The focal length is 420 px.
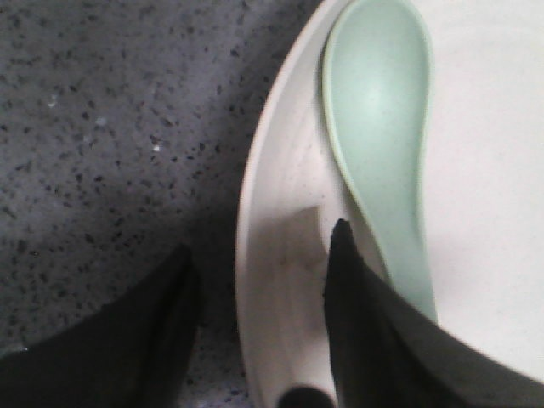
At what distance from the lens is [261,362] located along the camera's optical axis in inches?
4.84

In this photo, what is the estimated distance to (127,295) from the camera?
3.68 inches

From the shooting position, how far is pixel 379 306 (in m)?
0.087

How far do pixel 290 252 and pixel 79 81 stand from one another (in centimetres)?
8.4

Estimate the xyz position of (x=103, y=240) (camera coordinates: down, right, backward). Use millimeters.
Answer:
(17, -51, -126)

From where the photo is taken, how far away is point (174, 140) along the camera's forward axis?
0.436 feet

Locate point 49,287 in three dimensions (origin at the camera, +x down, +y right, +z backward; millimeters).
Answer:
(30, -64, -122)

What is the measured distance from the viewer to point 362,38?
12.6cm

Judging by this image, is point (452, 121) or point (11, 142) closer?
point (11, 142)

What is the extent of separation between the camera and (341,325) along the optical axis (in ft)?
0.353

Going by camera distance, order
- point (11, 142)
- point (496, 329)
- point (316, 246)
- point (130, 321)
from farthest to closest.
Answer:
point (496, 329)
point (316, 246)
point (11, 142)
point (130, 321)

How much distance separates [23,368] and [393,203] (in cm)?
10.6

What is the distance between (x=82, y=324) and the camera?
0.261 ft

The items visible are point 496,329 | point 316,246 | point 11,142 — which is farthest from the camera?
point 496,329

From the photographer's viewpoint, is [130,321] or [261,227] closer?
[130,321]

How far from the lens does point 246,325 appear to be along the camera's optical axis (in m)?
0.115

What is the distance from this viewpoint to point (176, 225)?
0.132 meters

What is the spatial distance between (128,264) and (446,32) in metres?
0.133

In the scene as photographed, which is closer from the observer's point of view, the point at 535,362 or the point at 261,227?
the point at 261,227

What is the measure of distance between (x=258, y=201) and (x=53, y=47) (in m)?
0.077

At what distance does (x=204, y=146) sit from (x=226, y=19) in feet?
0.141

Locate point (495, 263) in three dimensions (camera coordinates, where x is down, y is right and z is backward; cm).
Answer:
(3.1, 8.8, -16.6)

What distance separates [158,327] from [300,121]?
73 millimetres
